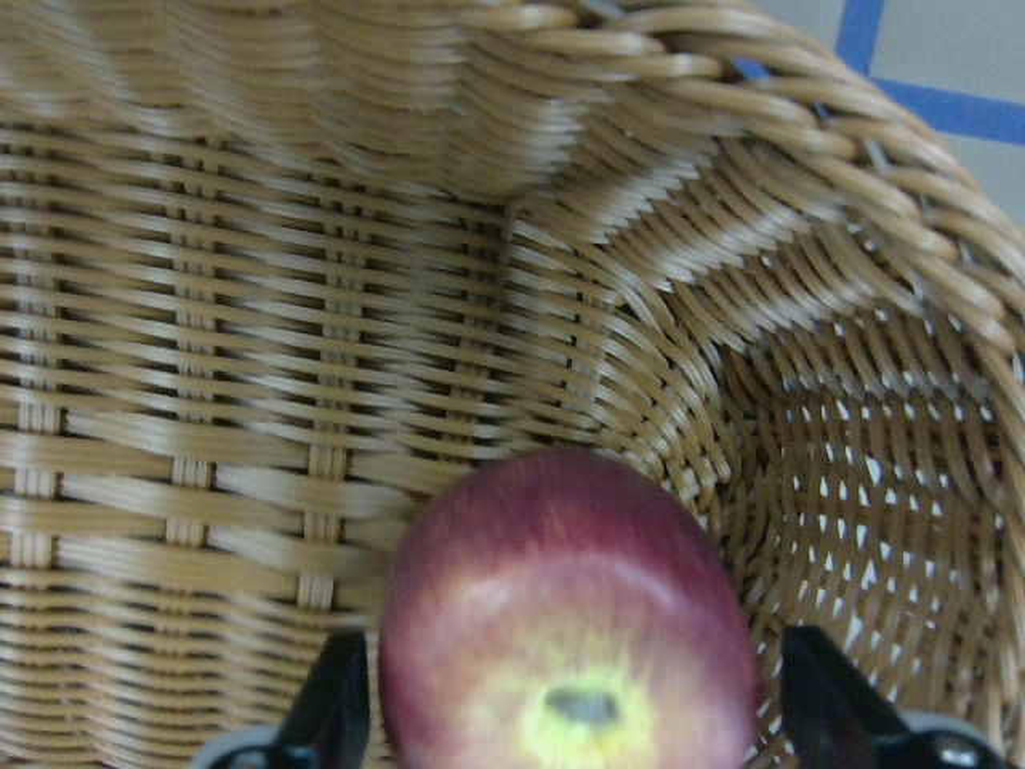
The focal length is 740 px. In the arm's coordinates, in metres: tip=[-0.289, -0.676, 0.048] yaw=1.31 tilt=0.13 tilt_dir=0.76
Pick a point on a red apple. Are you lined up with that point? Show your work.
Red apple: at (564, 628)
Where the gripper would land: (570, 652)
Offset right in the picture ≈ -0.005 m
Offset up in the picture ≈ 0.017 m
Picture right, in the arm's axes = (cos(yaw), sin(yaw)) = (cos(1.31), sin(1.31)) = (0.258, 0.966)
Picture up, in the arm's axes = (-sin(yaw), cos(yaw)) = (-0.966, 0.258)
Move = offset right · picture right + offset up · picture up = -0.005 · (0.258, 0.966) + 0.017 · (-0.966, 0.258) = (-0.018, 0.000) m
Target = tip + move = (-0.289, -0.676) + (-0.018, 0.000) = (-0.307, -0.676) m
Distance to move = √((-0.018)² + 0.000²) = 0.018 m
Lined up (within 0.02 m)? 0.018 < 0.02, so yes
